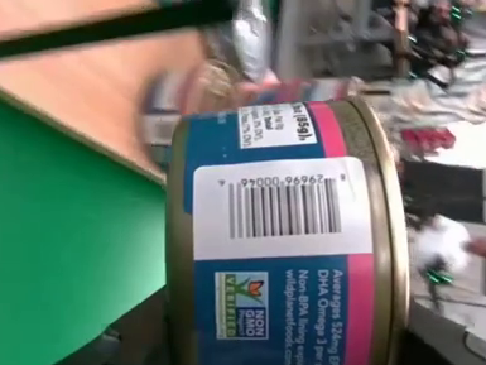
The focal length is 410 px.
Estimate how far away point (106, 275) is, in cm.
32.2
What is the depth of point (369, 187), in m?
0.077
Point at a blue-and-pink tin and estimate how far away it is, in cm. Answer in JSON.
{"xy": [279, 253], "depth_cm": 7.4}
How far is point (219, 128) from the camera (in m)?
0.087
